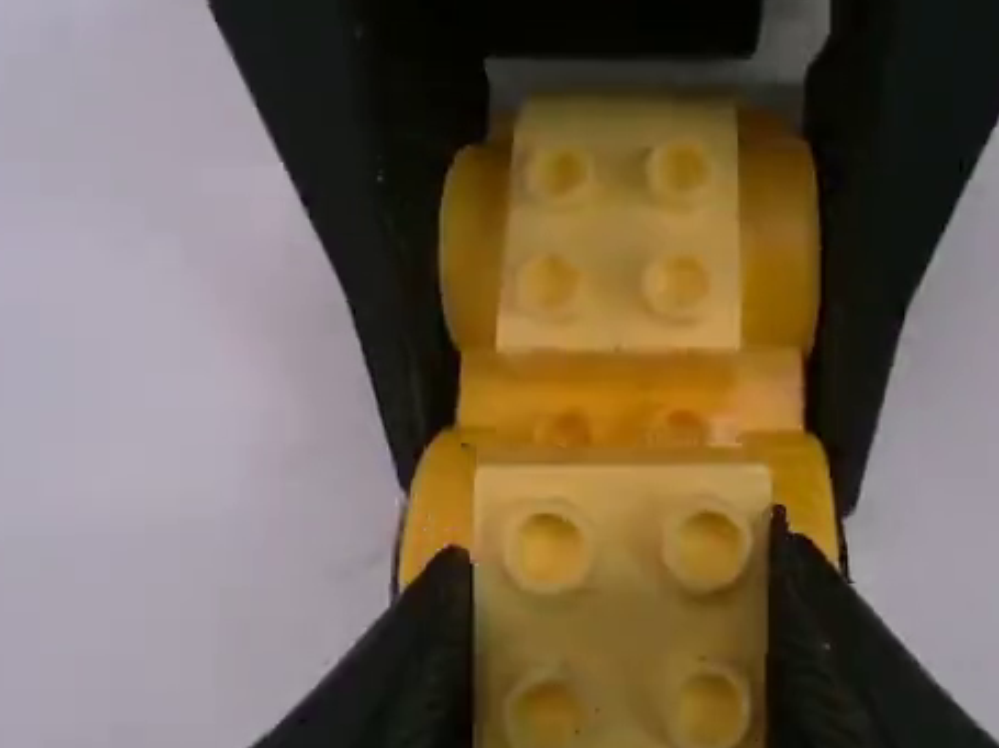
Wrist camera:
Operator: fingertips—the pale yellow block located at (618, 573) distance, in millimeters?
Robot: About 7 mm.
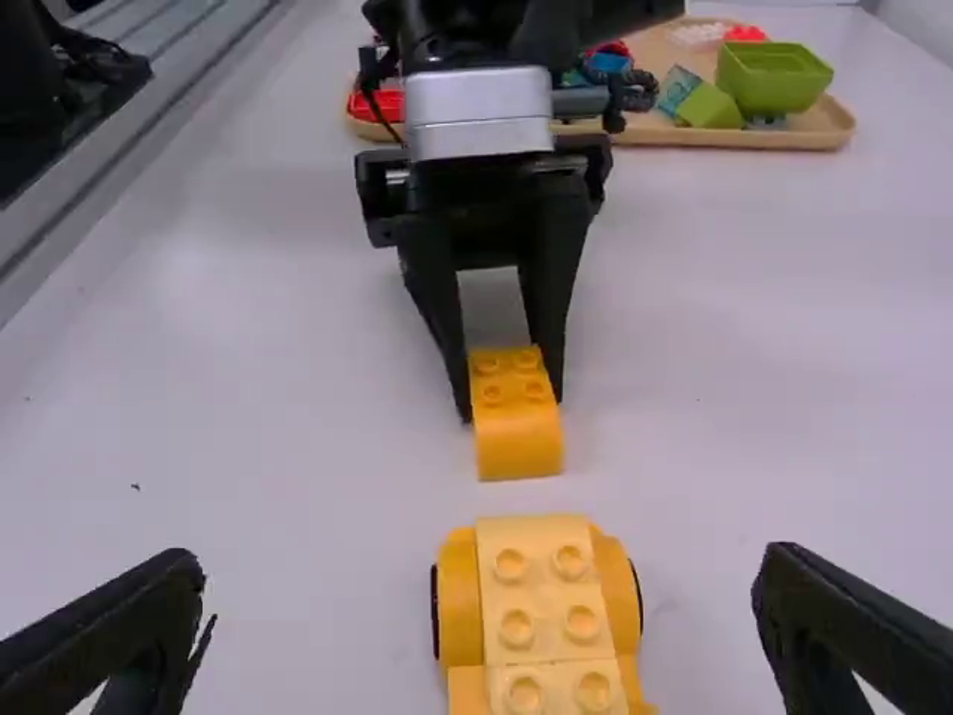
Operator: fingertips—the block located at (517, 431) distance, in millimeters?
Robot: About 124 mm.
